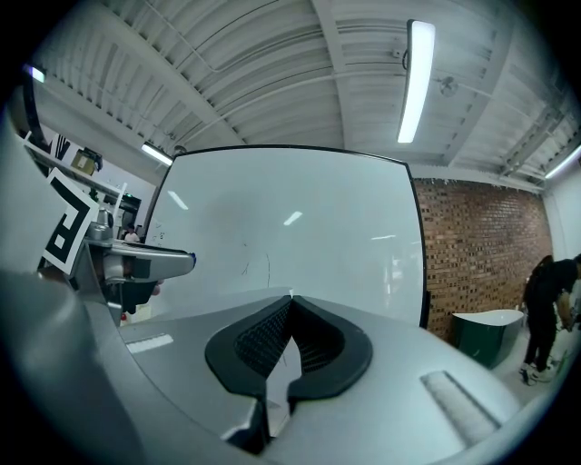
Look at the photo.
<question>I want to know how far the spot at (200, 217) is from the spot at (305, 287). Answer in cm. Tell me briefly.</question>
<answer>Looks like 45.0 centimeters.</answer>
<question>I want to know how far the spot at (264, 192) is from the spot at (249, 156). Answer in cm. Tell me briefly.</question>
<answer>Looks like 19.9 centimeters.</answer>
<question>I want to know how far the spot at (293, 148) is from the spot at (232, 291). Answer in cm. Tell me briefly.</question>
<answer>Looks like 58.5 centimeters.</answer>
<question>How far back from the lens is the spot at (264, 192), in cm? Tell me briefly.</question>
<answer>It's about 47.4 centimeters away.</answer>
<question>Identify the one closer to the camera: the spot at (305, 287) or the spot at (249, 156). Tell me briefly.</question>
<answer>It's the spot at (305, 287).</answer>
